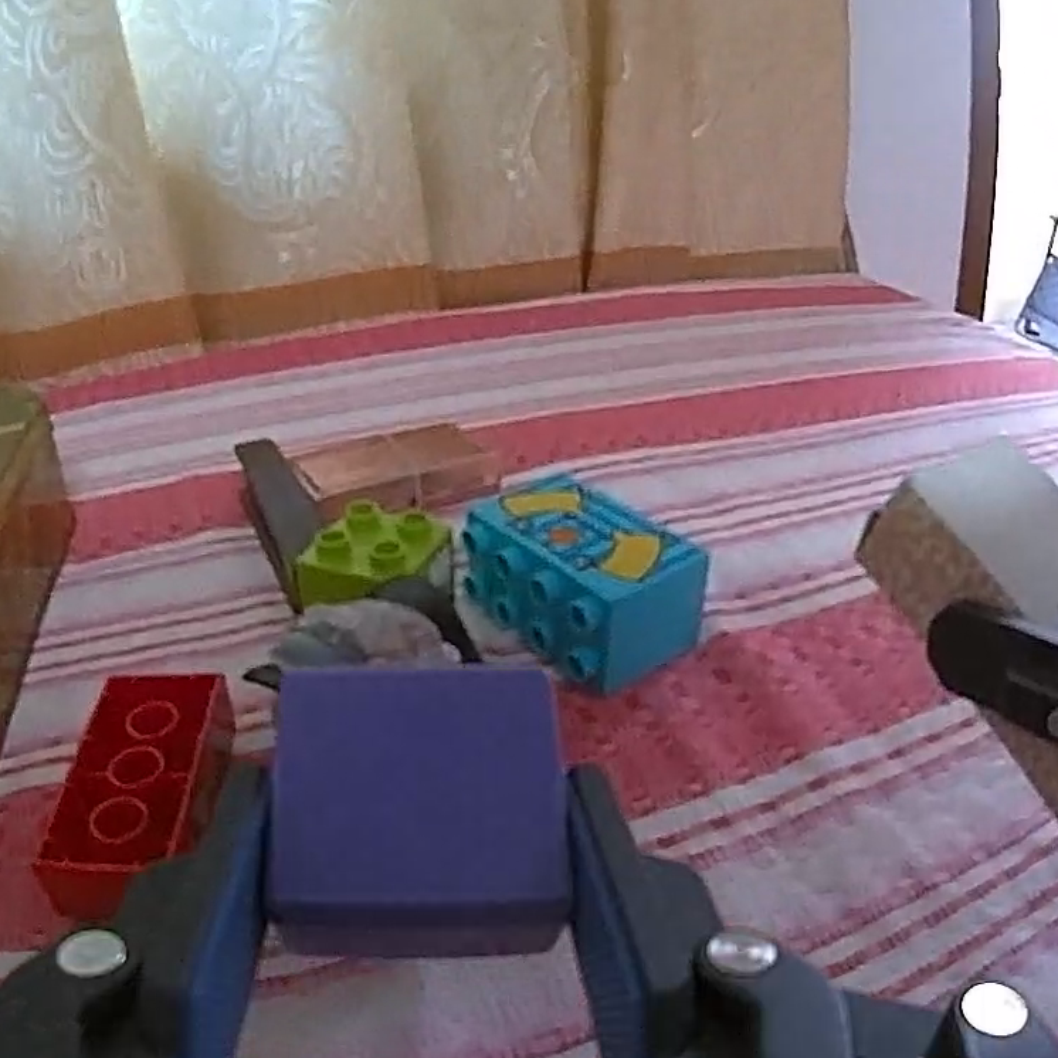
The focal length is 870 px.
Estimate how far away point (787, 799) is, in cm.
18.8
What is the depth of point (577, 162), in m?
0.519
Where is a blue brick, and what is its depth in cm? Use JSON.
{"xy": [583, 582], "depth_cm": 21.8}
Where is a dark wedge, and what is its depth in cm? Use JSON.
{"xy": [278, 504], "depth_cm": 28.2}
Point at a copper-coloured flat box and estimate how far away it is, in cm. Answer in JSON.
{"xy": [399, 468], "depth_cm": 31.1}
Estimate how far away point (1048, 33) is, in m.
2.394
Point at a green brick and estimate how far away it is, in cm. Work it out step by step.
Location: (370, 546)
Edge pixels: (292, 576), (436, 519)
Apparent size = sqrt((436 - 292)^2 + (576 - 519)^2) = 155 px
Physical size ≈ 4.0 cm
Depth = focal length * physical size / apparent size = 870 * 4.0 / 155 = 22.5 cm
